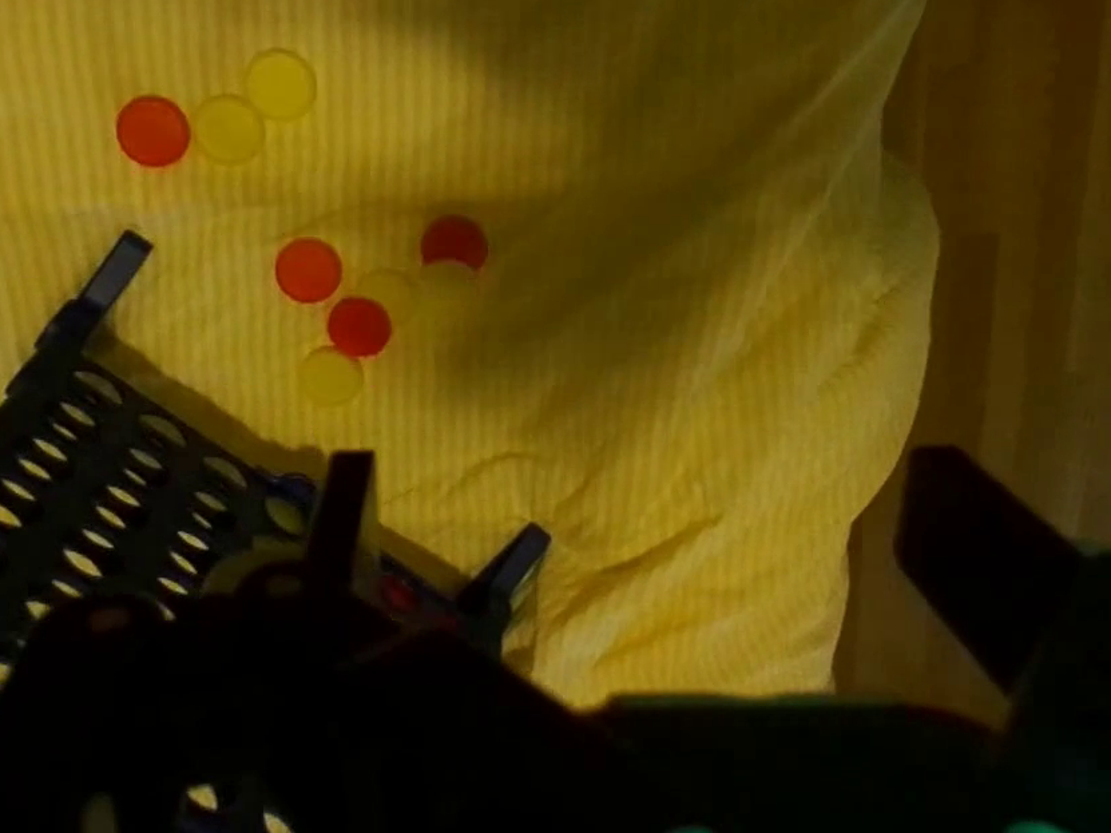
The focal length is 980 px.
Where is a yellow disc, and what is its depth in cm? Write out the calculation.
Position in the image: (280, 74)
Edge pixels: (280, 48), (280, 119)
Size in pixels = 119 - 48 = 71 px
Real size ≈ 3.1 cm
Depth = focal length × real size / size in pixels = 980 × 3.1 / 71 = 42.8 cm
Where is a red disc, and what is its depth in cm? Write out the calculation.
Position in the image: (310, 264)
Edge pixels: (274, 270), (341, 270)
Size in pixels = 341 - 274 = 67 px
Real size ≈ 3.3 cm
Depth = focal length × real size / size in pixels = 980 × 3.3 / 67 = 48.3 cm
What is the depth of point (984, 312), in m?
1.36
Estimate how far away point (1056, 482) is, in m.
1.45
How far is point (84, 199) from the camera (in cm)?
46.7
